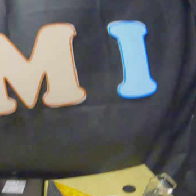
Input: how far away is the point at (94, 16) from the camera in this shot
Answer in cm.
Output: 60.6 centimetres
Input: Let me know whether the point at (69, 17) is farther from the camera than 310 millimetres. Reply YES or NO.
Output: YES
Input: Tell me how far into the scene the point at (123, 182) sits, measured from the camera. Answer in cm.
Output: 62.9 centimetres
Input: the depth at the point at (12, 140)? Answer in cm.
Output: 60.4 centimetres
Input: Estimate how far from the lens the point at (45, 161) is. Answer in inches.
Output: 25.5 inches
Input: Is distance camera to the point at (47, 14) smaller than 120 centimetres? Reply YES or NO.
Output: YES
